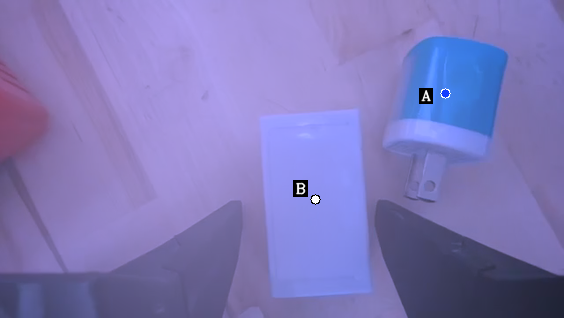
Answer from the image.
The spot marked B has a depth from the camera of 9.3 centimeters.
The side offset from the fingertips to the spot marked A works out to 3.7 centimeters right.
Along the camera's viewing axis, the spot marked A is 8.3 centimeters out.
